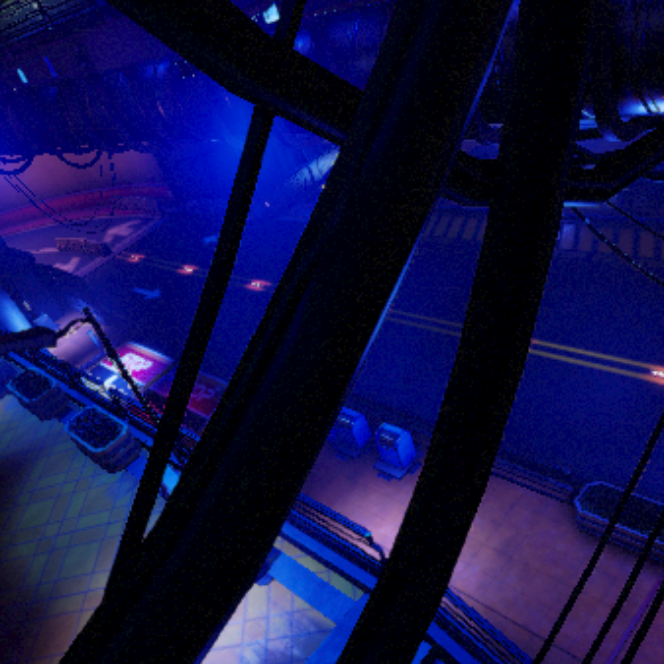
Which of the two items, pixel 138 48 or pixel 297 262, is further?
pixel 138 48

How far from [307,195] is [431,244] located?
12.2 metres

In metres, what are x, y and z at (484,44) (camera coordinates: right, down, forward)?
(0.25, -0.47, 1.14)

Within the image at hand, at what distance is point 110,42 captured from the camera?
11335mm

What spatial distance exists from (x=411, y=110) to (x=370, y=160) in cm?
10

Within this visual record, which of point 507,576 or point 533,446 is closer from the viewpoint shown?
point 507,576

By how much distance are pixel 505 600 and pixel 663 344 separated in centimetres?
986

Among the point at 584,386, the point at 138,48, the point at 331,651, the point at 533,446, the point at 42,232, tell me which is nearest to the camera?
the point at 331,651

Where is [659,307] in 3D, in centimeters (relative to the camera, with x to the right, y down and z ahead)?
(1026, -63, 2106)

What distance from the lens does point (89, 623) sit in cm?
92

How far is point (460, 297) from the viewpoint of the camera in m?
24.9

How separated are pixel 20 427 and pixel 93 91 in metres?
9.96

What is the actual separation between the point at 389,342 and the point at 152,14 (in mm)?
22863

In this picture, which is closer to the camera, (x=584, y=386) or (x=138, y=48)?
(x=138, y=48)

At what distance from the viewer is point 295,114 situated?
139 cm

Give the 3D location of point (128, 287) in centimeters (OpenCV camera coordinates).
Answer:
(-1188, -243, 3608)

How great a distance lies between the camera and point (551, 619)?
13312 mm

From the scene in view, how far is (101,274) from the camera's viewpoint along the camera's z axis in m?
39.3

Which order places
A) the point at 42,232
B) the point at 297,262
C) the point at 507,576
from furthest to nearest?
the point at 42,232 → the point at 507,576 → the point at 297,262

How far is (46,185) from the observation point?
175 ft

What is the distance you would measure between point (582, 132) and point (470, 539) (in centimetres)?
1011

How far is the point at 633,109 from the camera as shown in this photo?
6869 millimetres

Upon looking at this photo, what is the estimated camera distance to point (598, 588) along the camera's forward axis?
13.6 meters
